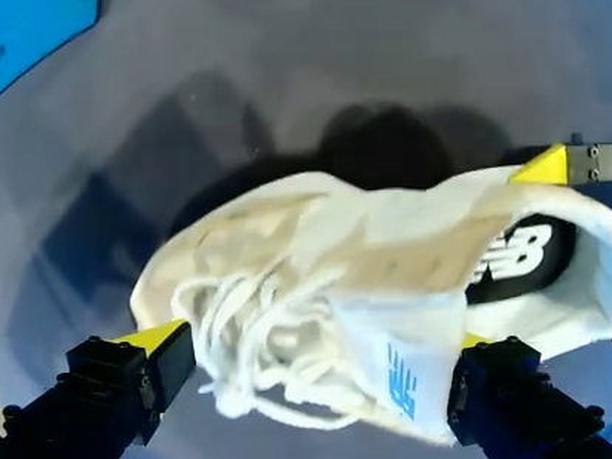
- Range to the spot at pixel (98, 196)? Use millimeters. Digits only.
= 212
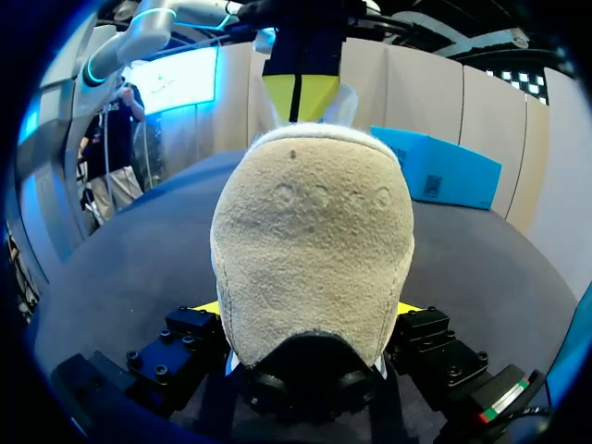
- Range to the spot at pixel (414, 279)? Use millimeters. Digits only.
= 170
